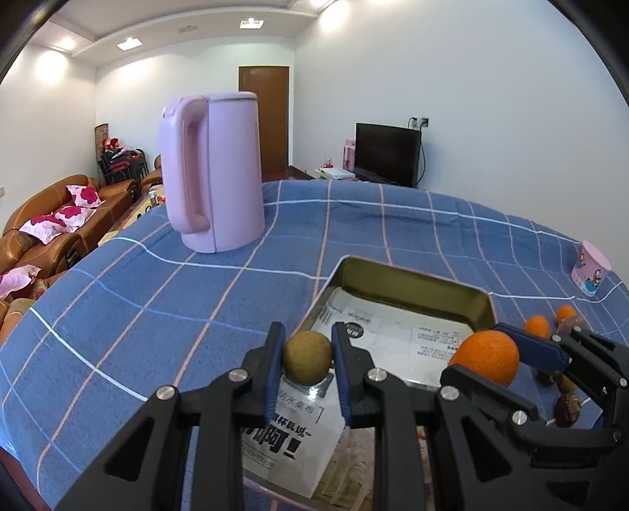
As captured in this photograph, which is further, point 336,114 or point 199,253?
point 336,114

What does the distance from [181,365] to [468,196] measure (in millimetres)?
1584

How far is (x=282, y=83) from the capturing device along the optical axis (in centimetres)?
324.0

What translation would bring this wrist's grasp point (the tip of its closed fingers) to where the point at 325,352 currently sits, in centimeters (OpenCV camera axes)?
(0.8, 0.1, -3.1)

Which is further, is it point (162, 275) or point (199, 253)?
point (199, 253)

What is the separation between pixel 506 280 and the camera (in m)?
0.27

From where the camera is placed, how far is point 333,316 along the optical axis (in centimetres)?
21.4

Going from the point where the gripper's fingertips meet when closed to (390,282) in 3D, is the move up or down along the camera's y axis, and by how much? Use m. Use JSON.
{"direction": "up", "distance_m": 0.021}

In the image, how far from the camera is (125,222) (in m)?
1.35

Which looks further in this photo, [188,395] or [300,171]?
[300,171]

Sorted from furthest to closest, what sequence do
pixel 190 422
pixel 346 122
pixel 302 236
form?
pixel 346 122 > pixel 302 236 > pixel 190 422

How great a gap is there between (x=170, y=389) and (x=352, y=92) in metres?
2.72

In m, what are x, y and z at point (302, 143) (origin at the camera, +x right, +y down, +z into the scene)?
(-0.091, -2.029, 3.528)

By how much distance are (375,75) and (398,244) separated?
216.5cm

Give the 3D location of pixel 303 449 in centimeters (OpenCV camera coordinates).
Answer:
(-0.2, 11.1, 11.7)

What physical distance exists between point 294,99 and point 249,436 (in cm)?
447.2

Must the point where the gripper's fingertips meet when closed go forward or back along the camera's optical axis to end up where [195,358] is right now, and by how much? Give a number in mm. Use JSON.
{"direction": "forward", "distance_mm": 39}

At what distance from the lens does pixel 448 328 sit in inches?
7.85

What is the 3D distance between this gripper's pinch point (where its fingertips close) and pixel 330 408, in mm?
63

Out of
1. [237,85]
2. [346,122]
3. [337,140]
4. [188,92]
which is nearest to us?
[346,122]

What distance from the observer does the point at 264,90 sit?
321.5 centimetres

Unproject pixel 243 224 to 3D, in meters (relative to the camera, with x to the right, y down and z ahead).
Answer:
(-0.089, -0.061, 0.322)

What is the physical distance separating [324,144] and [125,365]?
3214 millimetres

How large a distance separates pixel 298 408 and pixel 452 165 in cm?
162.8

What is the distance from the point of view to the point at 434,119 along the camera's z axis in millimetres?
1238

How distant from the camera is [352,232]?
35.9 cm

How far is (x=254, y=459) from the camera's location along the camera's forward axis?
0.10m
